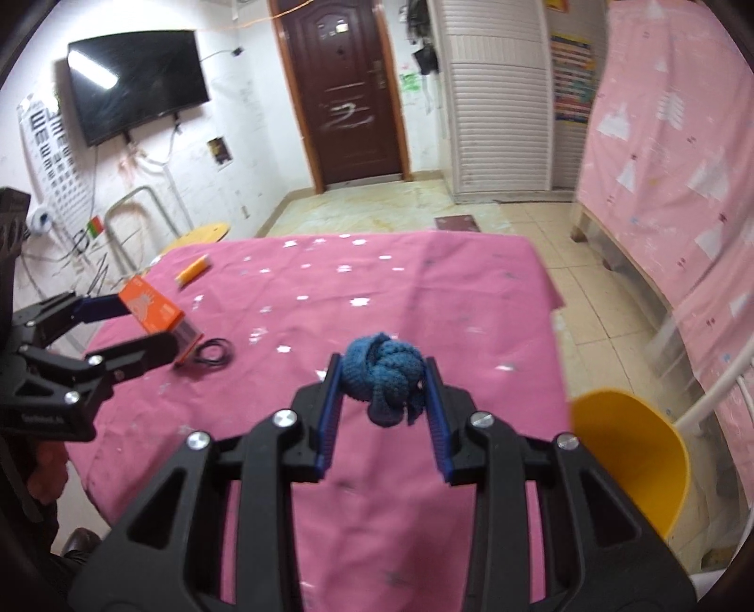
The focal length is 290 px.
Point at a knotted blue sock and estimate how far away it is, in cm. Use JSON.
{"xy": [383, 370], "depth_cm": 10.4}
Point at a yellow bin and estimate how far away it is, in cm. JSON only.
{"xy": [613, 423], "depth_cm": 24.6}
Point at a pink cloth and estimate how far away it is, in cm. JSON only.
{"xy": [383, 536], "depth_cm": 11.1}
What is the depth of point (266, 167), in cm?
213.5
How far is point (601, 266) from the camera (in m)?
1.257
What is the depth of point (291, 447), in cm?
7.1
